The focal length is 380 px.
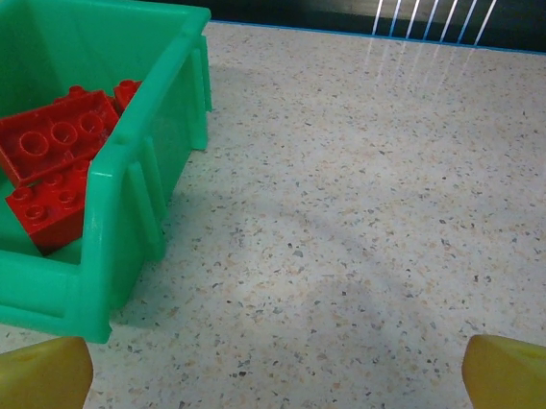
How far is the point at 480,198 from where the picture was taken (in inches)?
9.34

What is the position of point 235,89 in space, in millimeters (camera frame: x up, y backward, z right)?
(94, -310, -31)

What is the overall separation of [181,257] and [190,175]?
0.06 m

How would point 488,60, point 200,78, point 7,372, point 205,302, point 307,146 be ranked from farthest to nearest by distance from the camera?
point 488,60 → point 307,146 → point 200,78 → point 205,302 → point 7,372

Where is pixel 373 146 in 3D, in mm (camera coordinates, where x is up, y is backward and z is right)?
(41, -268, 71)

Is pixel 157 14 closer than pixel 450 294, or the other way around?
pixel 450 294

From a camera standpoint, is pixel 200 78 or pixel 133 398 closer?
pixel 133 398

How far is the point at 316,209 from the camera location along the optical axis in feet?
0.74

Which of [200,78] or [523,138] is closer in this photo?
[200,78]

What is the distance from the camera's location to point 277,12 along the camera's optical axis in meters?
0.41

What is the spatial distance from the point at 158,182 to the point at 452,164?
0.643 feet

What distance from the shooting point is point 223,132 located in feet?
0.89

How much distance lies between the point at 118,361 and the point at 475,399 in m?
0.14

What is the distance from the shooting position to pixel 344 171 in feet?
0.82

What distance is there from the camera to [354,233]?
0.701 feet

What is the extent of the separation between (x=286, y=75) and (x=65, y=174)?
0.20 metres

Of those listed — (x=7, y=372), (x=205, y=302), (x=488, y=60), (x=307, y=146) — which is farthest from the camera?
(x=488, y=60)

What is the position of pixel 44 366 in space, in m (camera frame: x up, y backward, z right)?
(-0.033, -0.075, -0.047)

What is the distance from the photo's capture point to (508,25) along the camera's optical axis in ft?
1.27

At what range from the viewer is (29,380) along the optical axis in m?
0.07

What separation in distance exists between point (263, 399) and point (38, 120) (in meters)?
0.18

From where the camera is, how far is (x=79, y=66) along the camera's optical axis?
0.25 m

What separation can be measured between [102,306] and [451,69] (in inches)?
13.67
